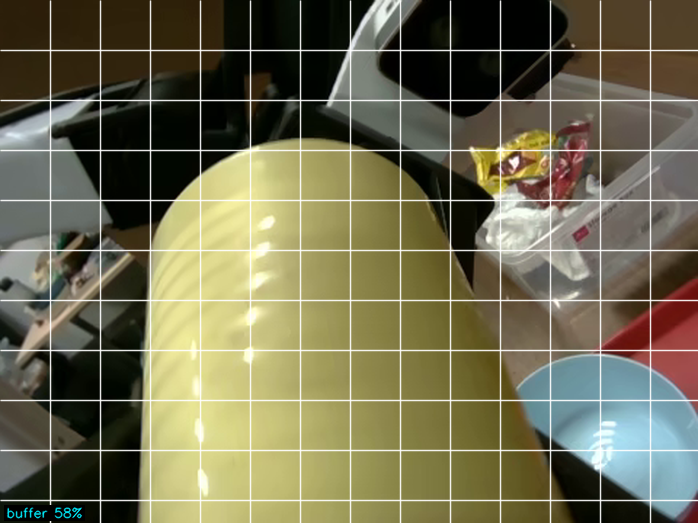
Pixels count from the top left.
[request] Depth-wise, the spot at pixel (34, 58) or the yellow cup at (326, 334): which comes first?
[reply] the yellow cup at (326, 334)
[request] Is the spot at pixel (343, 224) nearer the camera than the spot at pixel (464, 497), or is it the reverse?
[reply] the spot at pixel (464, 497)
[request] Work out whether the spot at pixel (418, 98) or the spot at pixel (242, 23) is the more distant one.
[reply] the spot at pixel (242, 23)
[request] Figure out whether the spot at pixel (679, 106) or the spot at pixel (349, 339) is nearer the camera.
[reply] the spot at pixel (349, 339)
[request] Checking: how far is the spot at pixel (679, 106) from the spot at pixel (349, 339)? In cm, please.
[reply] 41 cm
